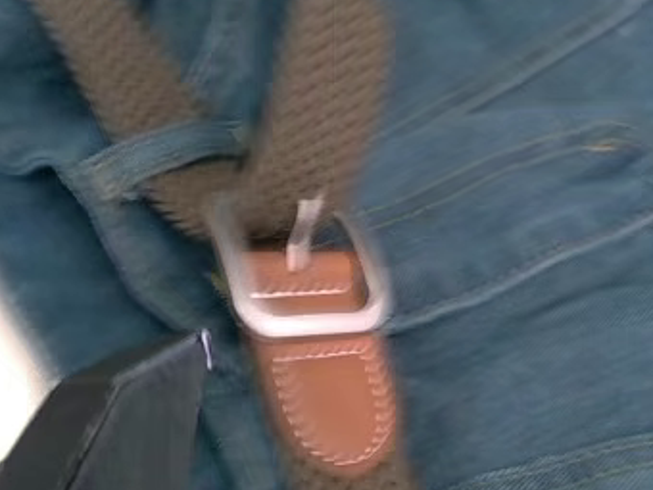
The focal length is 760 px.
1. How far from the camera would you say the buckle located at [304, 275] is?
Its depth is about 6.4 inches.
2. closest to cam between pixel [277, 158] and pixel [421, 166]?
Pixel [277, 158] is the nearer one.
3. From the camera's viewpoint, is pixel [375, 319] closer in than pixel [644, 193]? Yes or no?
Yes
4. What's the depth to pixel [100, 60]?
8.2 inches.
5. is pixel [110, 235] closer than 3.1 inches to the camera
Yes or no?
No
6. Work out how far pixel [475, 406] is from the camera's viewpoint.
It's roughly 6.8 inches from the lens.
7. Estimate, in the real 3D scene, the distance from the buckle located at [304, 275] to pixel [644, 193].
Straight line: 4.4 inches.
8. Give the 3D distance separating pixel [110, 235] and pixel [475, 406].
I get 3.8 inches.
